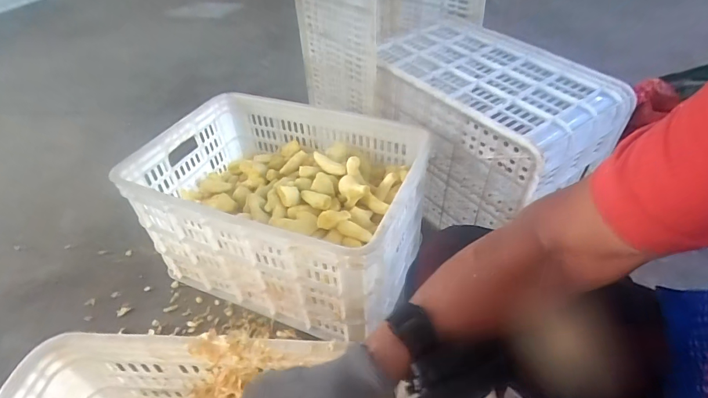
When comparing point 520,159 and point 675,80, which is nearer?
point 520,159

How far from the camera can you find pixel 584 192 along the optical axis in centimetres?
28.9

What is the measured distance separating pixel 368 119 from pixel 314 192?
0.622 ft

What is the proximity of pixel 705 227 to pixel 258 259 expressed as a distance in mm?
584

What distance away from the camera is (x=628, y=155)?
260 mm

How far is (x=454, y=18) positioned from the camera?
3.682ft

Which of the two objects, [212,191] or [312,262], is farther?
[212,191]

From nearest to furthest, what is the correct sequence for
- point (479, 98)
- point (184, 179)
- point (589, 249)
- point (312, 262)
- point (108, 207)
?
point (589, 249), point (312, 262), point (479, 98), point (184, 179), point (108, 207)

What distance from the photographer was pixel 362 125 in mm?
835

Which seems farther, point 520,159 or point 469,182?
point 469,182

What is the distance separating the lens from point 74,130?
1.31 metres

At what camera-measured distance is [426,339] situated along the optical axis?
0.28m

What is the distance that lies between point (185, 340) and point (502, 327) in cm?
35.4

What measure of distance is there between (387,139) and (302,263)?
0.35 m

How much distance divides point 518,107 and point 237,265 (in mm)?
594

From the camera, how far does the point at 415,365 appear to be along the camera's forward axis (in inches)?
10.38

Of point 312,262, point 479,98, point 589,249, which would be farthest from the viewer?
point 479,98

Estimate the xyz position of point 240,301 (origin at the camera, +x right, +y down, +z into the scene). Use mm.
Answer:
(-231, 209, 810)

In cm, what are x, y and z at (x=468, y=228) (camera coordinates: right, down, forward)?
(11.7, 3.0, 40.5)

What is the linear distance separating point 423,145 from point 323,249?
354 millimetres

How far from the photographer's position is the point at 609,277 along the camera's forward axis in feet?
0.99

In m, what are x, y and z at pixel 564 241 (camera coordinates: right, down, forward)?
(0.155, 0.031, 0.294)

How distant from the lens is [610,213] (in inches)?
10.27
